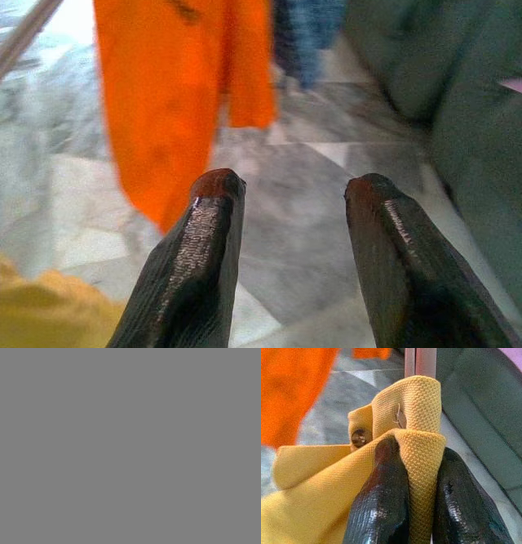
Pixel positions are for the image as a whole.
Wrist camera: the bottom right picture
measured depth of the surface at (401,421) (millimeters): 90
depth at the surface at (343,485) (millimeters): 107
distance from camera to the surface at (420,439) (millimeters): 71
